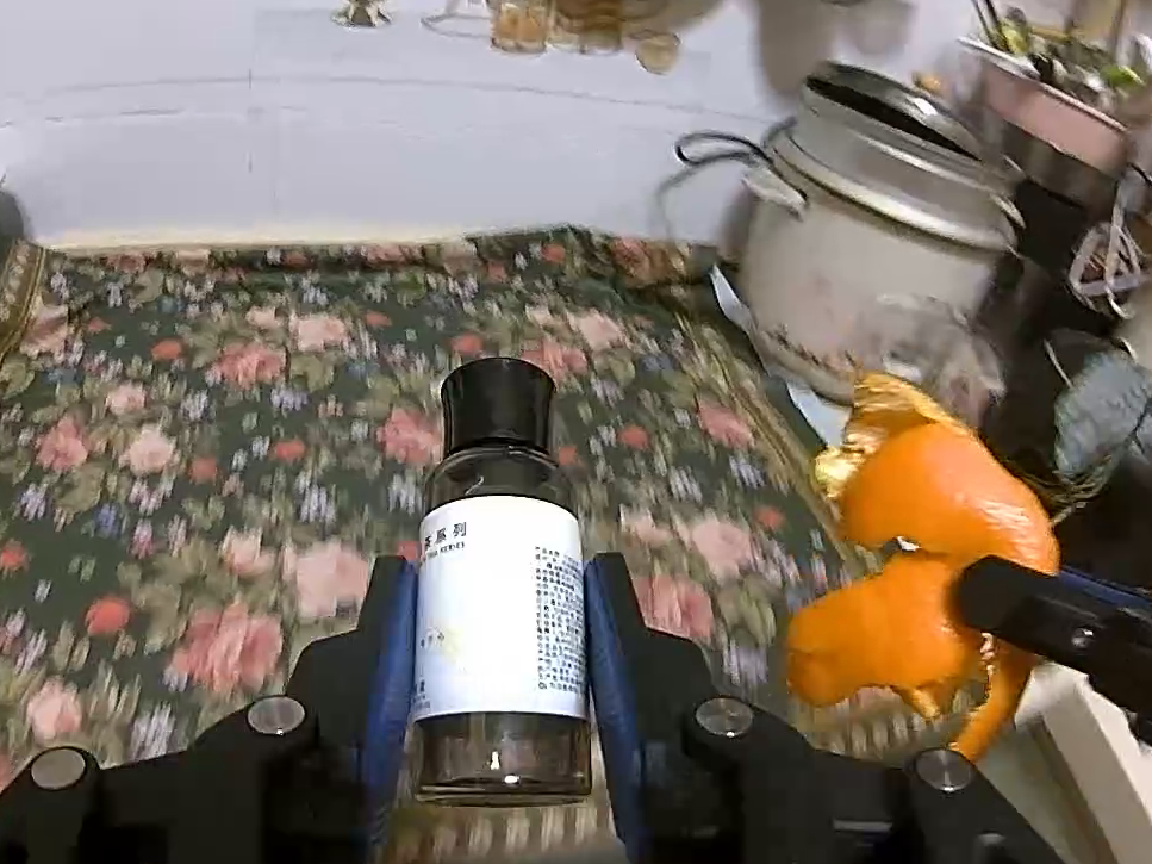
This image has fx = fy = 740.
From the camera's view, compared with the floral cloth seen at (180, 451), is the small bottle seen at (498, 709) right or left?
Right.
Which is true of the small bottle compared with the floral cloth seen at (180, 451): it is farther from the camera, or it is closer to the camera?
Closer.
Is the small bottle under 2 inches wide?
Yes.
